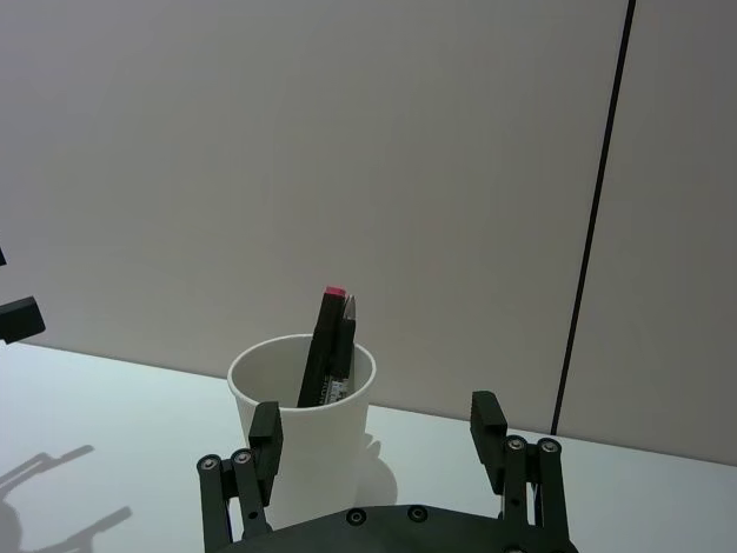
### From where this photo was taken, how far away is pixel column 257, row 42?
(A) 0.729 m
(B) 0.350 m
(B)

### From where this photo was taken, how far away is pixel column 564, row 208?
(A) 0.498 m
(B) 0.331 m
(B)

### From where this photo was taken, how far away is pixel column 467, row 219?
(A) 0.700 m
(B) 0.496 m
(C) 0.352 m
(C)

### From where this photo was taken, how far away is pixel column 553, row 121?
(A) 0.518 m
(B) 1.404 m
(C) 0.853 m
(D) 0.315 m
(D)

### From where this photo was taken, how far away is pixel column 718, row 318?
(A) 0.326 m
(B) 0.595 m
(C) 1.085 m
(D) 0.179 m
(A)

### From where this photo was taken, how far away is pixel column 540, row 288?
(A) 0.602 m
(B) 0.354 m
(B)

